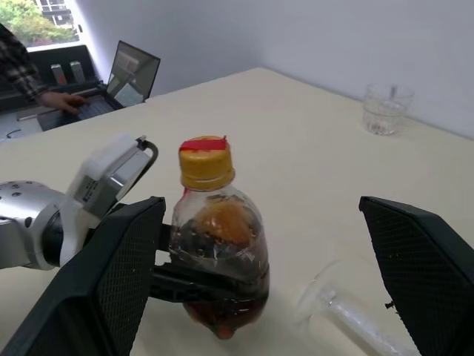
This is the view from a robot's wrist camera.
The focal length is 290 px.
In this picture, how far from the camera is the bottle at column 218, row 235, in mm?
Roughly 169 millimetres from the viewpoint.

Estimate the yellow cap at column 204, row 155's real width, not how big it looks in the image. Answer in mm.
Somewhere near 27 millimetres.

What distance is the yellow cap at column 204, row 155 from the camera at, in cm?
I'd say 14.9 centimetres.

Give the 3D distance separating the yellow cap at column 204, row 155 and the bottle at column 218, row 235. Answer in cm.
The distance is about 4.9 centimetres.

